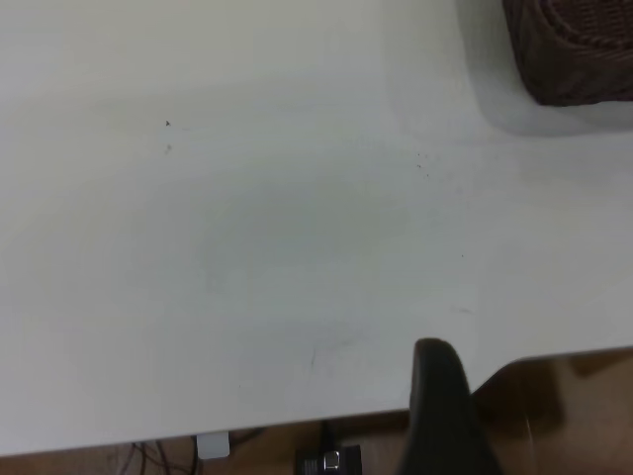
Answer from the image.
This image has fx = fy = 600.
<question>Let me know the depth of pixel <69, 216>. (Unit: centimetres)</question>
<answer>~44.1cm</answer>
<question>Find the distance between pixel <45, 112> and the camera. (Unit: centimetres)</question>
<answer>~46.9cm</answer>
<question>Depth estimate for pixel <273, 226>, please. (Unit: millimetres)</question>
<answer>~442mm</answer>
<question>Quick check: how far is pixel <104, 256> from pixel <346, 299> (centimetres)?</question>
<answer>~17.4cm</answer>
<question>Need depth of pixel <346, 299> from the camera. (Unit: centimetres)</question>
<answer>~42.4cm</answer>
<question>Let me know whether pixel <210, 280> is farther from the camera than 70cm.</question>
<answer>No</answer>
